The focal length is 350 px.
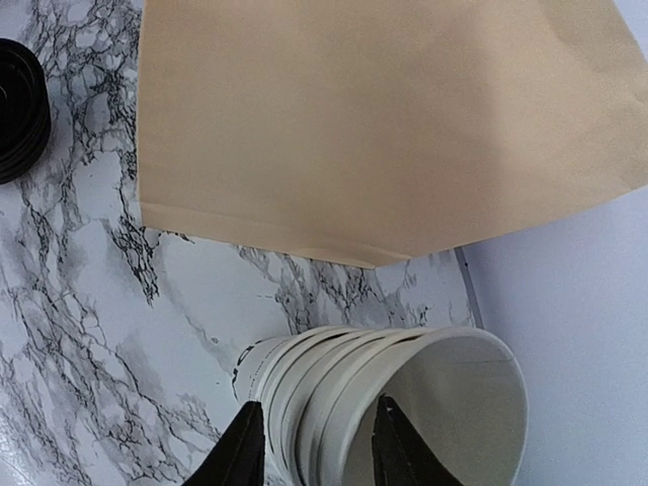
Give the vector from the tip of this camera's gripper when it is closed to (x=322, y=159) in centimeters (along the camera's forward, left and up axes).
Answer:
(3.6, -0.1, 8.2)

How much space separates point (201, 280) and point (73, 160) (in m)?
0.145

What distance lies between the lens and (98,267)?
22.3cm

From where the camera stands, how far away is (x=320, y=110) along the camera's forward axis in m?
0.100

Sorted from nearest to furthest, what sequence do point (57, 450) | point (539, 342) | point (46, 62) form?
point (57, 450) → point (46, 62) → point (539, 342)

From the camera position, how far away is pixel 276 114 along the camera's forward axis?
103mm

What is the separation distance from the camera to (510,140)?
0.342 ft

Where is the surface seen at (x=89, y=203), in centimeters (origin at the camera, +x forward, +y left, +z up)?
(22.8, 17.3, 2.9)

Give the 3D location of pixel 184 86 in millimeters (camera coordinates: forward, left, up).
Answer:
(89, 38, 44)

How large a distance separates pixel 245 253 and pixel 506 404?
0.218m

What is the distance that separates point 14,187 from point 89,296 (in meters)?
0.109

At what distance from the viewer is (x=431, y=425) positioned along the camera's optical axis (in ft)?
0.449

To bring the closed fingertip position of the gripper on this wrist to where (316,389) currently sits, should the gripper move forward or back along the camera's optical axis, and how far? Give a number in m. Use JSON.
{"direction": "forward", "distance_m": 0.019}

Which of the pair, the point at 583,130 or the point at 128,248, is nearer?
the point at 583,130

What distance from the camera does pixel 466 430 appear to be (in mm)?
123

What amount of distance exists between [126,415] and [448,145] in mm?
264

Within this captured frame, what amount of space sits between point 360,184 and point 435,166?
3.5 cm

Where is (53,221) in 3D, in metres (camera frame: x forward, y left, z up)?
(0.212, 0.198, 0.014)

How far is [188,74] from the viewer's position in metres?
0.085

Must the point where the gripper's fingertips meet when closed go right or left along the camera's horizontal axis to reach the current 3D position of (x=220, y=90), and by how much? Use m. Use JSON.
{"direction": "left", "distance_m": 0.029}

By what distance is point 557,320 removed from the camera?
312 millimetres

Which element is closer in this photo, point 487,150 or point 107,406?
point 487,150

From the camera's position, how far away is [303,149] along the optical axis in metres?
0.123

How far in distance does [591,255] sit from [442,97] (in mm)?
300

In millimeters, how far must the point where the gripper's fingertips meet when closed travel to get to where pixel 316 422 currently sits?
7

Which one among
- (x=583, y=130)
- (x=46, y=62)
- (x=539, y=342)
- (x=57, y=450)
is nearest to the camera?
(x=583, y=130)

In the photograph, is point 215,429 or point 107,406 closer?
point 107,406
